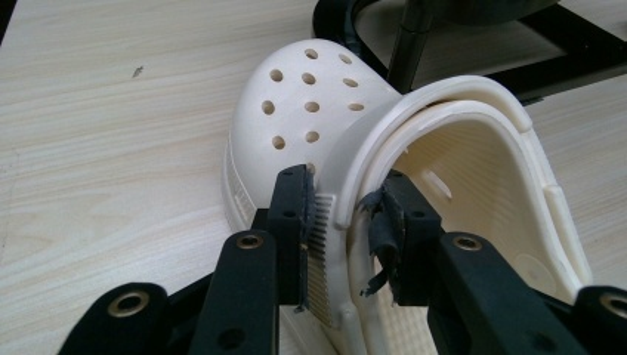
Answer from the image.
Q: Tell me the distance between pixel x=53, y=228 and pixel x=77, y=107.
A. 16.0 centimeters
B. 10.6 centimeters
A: B. 10.6 centimeters
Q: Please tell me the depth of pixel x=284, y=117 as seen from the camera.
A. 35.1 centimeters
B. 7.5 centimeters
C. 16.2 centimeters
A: C. 16.2 centimeters
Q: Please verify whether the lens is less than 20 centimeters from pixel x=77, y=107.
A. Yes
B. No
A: B. No
